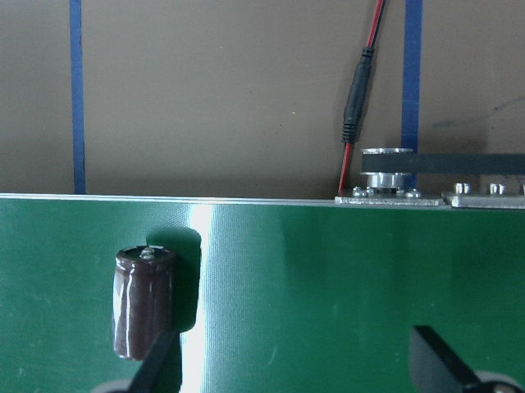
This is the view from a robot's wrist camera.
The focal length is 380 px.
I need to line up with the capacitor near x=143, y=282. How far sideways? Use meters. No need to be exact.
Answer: left: 0.07 m
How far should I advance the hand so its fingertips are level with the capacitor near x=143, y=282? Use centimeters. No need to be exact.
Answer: about 4 cm
